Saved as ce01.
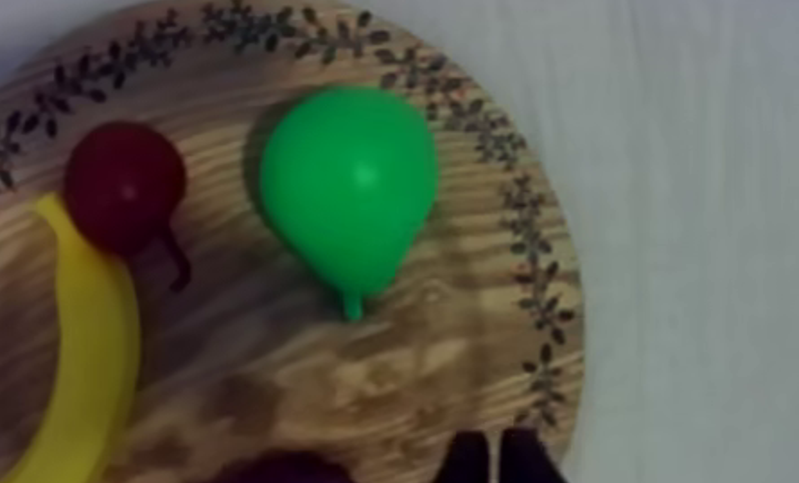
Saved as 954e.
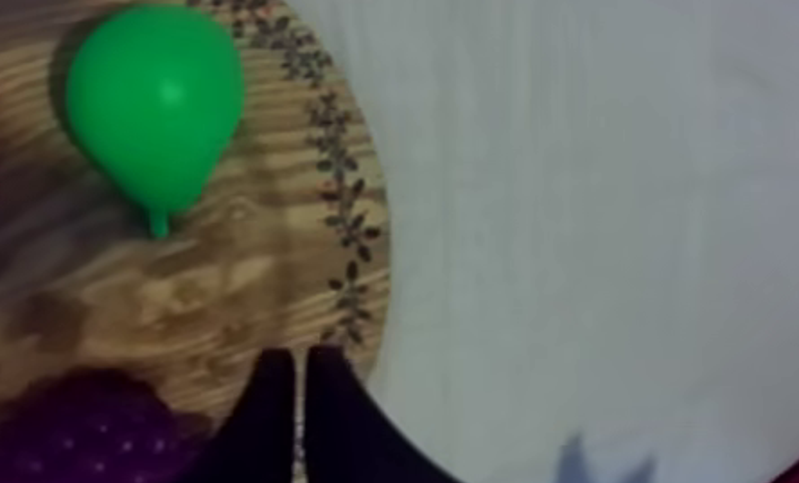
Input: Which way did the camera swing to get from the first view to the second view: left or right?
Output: Right.
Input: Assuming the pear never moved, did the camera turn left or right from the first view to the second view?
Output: Right.
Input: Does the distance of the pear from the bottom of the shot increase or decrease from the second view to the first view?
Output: Decrease.
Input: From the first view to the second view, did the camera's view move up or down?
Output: Down.
